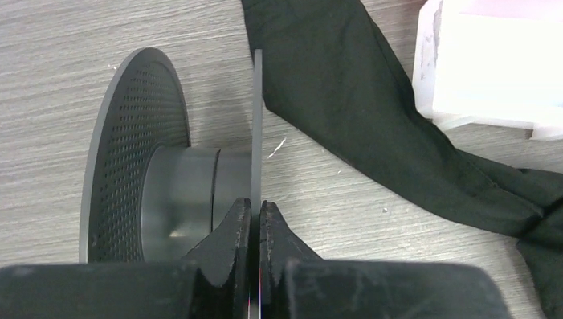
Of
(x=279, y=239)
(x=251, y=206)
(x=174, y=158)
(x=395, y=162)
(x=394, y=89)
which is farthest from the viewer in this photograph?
(x=394, y=89)

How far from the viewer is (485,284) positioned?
34 millimetres

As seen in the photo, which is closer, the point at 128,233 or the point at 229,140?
the point at 128,233

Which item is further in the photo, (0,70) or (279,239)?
(0,70)

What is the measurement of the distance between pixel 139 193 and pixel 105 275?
6.23 inches

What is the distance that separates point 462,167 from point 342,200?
0.10 meters

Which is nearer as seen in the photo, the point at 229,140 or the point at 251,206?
the point at 251,206

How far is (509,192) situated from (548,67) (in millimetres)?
130

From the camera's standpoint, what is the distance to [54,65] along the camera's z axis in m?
0.33

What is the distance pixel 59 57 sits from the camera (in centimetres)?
32.8

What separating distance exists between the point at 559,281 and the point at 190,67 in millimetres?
358

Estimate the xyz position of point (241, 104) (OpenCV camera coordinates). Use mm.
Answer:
(-38, -52, 328)

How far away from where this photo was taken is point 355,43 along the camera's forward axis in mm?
317

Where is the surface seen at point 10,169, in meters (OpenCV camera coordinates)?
(-0.266, 0.009, 0.322)

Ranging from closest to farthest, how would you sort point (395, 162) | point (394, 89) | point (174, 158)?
point (174, 158)
point (395, 162)
point (394, 89)

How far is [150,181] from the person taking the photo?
18.6 centimetres

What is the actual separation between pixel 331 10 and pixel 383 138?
126mm

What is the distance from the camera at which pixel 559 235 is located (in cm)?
27.6

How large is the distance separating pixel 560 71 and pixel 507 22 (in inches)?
2.55

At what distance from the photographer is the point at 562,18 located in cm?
32.5

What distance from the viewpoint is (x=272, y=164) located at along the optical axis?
1.068 feet

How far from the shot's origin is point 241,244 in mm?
94

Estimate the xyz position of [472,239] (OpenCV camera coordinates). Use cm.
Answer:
(17.3, 7.3, 32.4)
